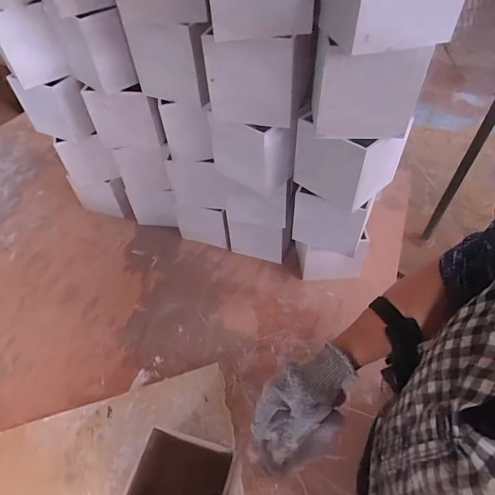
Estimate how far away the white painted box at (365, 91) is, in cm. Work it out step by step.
Opposite edges: (313, 81), (424, 81)
Real span ≈ 13.0 cm
Apparent span = 424 - 313 = 111 px
Focal length ≈ 350 px
Distance = focal length × real span / apparent span = 350 × 13.0 / 111 = 41.0 cm
